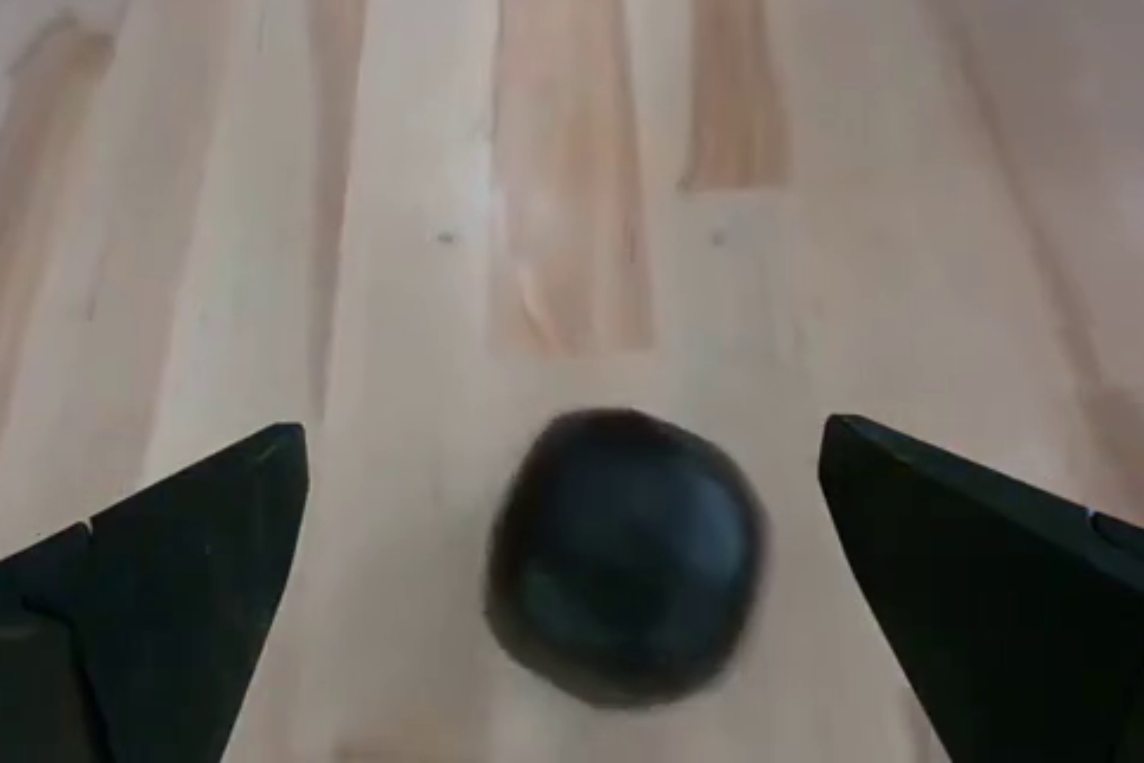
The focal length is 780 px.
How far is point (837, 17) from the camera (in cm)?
24.1
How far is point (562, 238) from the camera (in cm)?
21.7
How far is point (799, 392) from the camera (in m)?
0.191
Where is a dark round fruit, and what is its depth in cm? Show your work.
Location: (624, 548)
Opposite edges: (569, 692), (681, 430)
Size in the image = √((681 − 569)² + (692 − 430)²) = 285 px
Actual size ≈ 5.4 cm
Distance = focal length × actual size ÷ size in the image = 780 × 5.4 ÷ 285 = 14.8 cm
